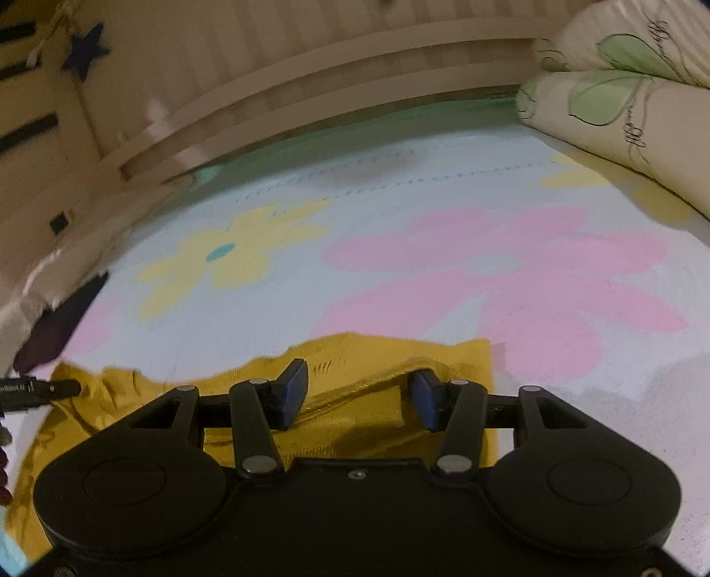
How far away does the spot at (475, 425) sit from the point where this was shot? It's about 72 millimeters away.
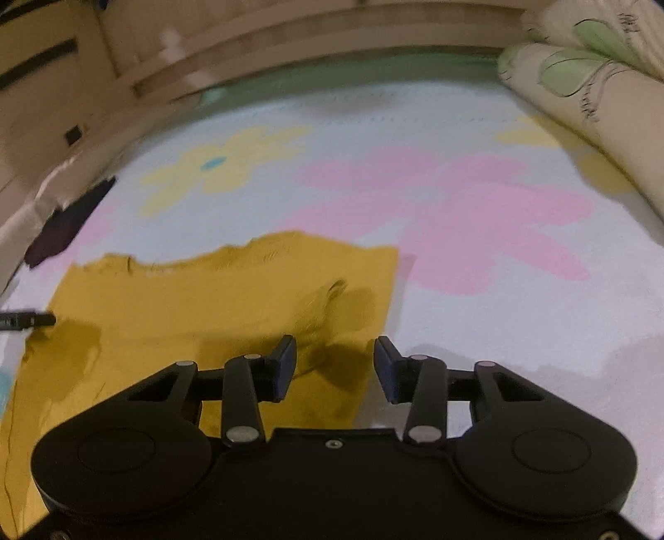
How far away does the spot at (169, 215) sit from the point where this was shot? It's about 354 millimeters away.
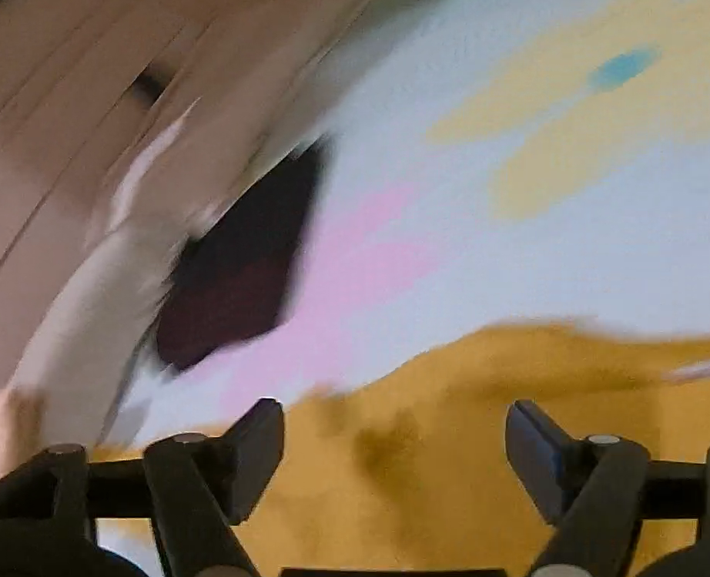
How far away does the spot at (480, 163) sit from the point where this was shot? It's about 381 millimeters away.
